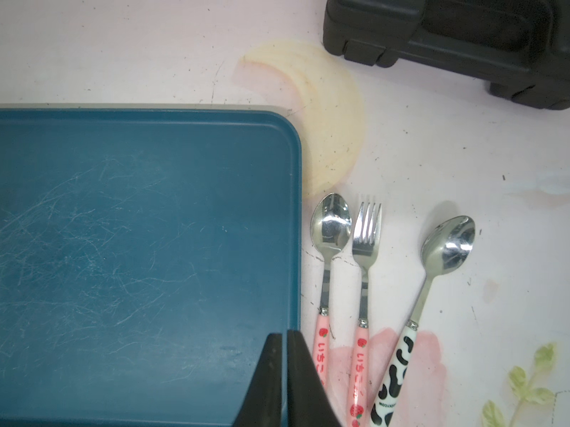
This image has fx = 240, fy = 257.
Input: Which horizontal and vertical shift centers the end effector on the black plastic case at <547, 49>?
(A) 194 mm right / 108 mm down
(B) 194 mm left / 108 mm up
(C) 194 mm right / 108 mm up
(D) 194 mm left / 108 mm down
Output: (C)
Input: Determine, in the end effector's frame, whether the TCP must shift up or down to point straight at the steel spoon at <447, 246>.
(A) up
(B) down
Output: (B)
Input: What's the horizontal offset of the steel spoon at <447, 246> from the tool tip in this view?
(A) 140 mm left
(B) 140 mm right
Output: (B)
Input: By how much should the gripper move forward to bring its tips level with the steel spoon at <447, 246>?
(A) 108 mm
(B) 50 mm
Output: (A)
